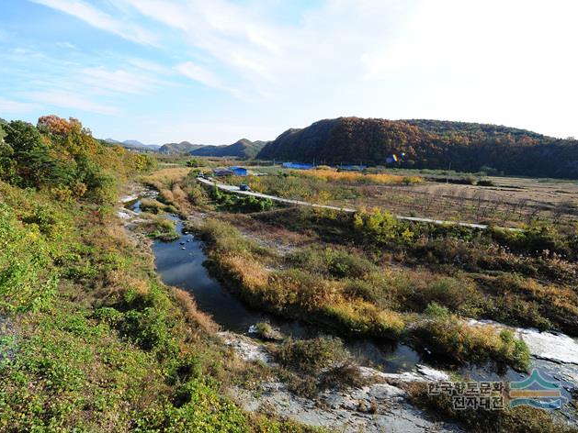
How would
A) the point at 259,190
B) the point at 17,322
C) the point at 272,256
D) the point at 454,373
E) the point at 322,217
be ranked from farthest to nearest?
1. the point at 259,190
2. the point at 322,217
3. the point at 272,256
4. the point at 454,373
5. the point at 17,322

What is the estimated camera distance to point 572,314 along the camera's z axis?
49.0 feet

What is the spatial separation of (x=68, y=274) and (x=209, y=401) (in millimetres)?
10594

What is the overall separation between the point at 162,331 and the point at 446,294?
46.9 feet

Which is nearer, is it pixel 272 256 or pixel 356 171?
pixel 272 256

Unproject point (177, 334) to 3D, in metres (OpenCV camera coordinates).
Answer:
(-4.25, 4.51, 11.21)

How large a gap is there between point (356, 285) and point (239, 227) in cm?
1575

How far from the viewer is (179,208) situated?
35.8m

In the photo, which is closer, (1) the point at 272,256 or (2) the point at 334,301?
(2) the point at 334,301

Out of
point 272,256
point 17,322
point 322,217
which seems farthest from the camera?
point 322,217

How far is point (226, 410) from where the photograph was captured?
777cm

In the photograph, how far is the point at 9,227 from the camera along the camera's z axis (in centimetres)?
1279

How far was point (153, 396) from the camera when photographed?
25.1ft

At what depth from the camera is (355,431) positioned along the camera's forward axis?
8223 millimetres

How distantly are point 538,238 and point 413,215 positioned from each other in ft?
31.4

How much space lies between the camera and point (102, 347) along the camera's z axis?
894cm

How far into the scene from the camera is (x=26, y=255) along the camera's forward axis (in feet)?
41.2

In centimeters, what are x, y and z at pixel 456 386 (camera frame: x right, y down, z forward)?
(556, 567, 974)

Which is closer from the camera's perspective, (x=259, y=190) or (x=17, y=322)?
(x=17, y=322)

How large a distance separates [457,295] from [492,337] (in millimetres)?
3691

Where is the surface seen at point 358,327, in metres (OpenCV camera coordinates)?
(3.25, 5.20, 13.64)

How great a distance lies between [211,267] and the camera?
65.9 ft

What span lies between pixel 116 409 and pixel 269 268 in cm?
1348
